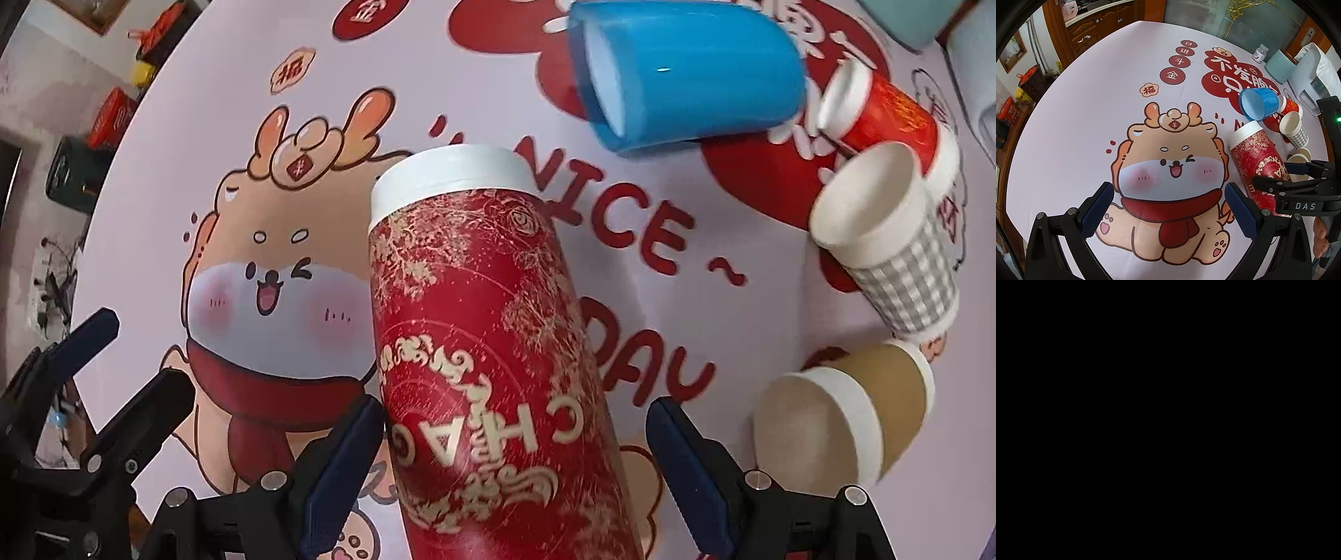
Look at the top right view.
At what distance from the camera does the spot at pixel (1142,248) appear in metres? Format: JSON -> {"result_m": 0.144}
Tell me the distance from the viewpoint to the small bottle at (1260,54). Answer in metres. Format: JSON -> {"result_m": 0.343}
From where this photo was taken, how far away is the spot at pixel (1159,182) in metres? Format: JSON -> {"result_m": 0.182}
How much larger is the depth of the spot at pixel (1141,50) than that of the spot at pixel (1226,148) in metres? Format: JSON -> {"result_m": 0.077}
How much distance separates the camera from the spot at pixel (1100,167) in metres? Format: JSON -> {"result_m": 0.178}
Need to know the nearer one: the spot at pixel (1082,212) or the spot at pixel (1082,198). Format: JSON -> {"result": "spot at pixel (1082,212)"}
